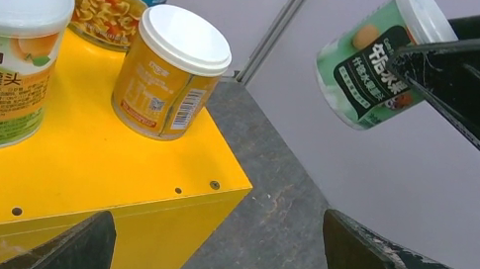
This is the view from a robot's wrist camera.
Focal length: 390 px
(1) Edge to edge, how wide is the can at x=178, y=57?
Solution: Approximately 6 centimeters
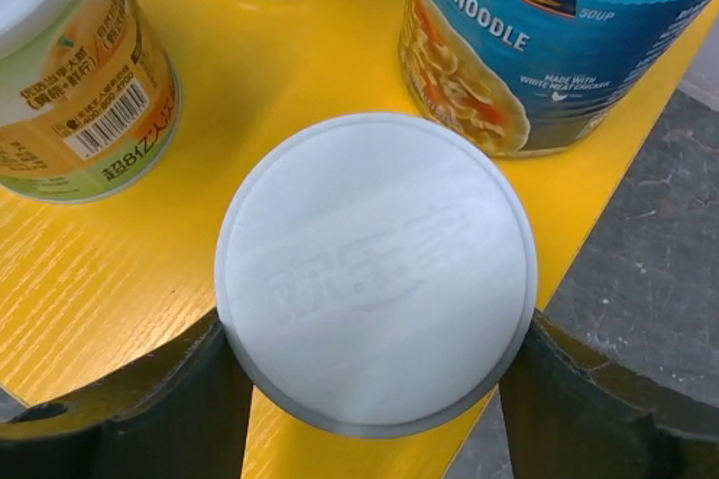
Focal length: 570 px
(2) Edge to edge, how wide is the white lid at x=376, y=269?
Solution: Approximately 6 centimeters
